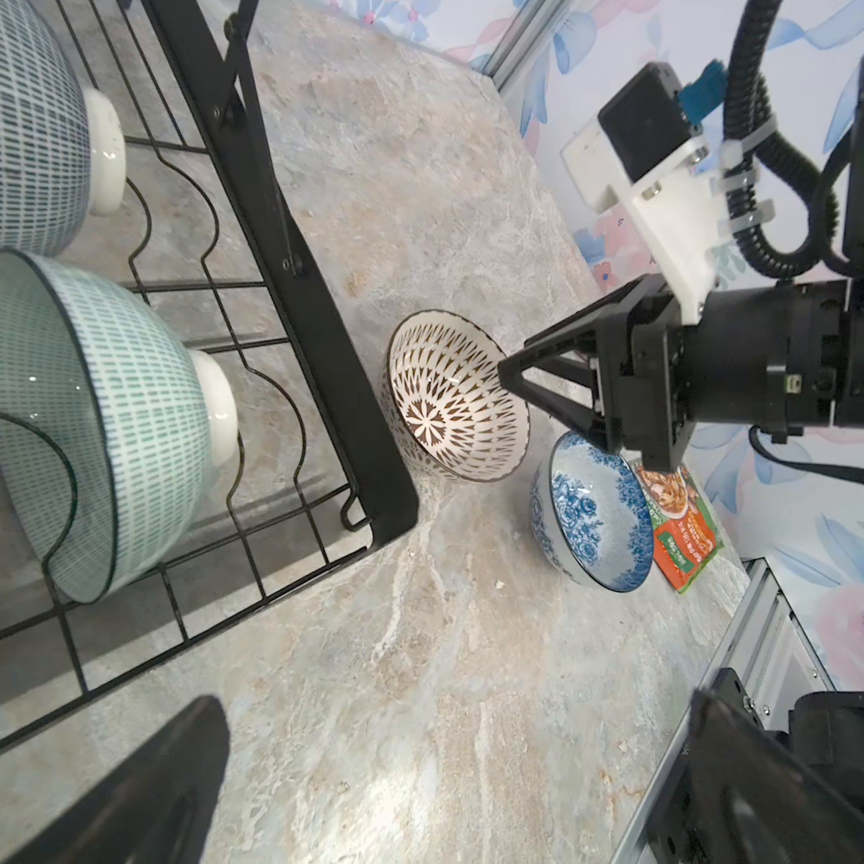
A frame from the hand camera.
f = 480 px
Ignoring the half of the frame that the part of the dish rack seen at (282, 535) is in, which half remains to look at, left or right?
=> right
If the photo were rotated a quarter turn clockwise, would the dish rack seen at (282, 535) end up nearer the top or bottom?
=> top
